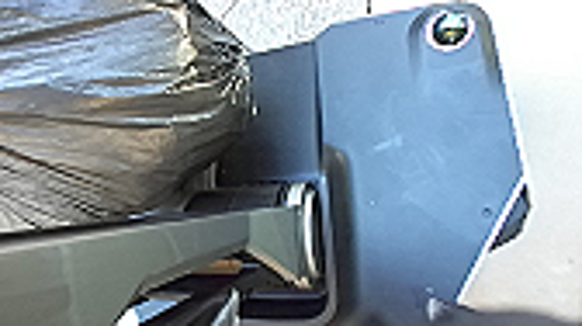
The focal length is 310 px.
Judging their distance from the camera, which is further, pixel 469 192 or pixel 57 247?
pixel 469 192

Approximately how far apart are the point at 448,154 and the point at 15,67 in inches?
16.99

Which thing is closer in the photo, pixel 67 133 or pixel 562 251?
pixel 67 133

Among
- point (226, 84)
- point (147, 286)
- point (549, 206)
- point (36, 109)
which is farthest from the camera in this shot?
point (549, 206)

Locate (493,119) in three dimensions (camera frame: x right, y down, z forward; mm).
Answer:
(243, -52, 374)

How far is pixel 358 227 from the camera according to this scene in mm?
394

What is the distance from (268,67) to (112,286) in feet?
1.339

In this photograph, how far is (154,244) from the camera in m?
0.176

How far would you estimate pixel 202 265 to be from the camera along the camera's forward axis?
204 mm

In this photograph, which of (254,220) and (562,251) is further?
(562,251)

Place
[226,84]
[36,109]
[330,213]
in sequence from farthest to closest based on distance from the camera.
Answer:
[330,213] > [226,84] > [36,109]

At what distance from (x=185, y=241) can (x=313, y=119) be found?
0.316 metres

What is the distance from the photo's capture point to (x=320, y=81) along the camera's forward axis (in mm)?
464

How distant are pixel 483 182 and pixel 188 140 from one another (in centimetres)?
32.9

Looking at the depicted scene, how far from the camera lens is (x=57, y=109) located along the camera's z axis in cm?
23.7

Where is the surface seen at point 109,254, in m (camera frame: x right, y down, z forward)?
(-0.090, 0.046, 0.156)

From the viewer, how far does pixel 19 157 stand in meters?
0.232

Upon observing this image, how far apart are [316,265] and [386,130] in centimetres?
19.5

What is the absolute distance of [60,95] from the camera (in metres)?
0.237

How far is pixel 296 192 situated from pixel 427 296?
0.190 meters

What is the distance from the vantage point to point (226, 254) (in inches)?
8.96

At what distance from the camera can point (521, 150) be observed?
354 millimetres

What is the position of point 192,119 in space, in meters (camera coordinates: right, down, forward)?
(-0.088, -0.039, 0.283)
